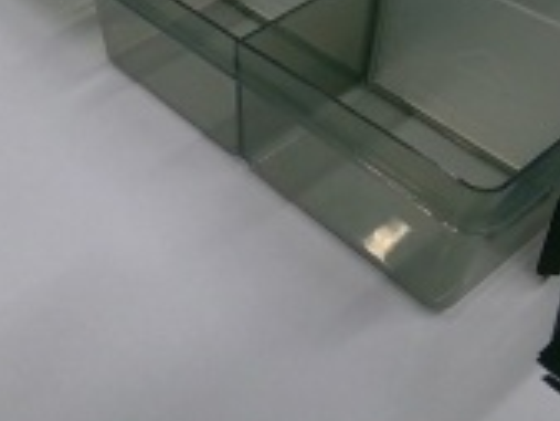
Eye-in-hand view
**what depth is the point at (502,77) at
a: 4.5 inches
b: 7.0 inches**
b

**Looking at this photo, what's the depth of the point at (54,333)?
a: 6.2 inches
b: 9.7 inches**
a

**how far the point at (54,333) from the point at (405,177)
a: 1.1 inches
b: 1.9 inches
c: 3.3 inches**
c

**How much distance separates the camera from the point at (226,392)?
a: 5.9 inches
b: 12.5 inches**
a

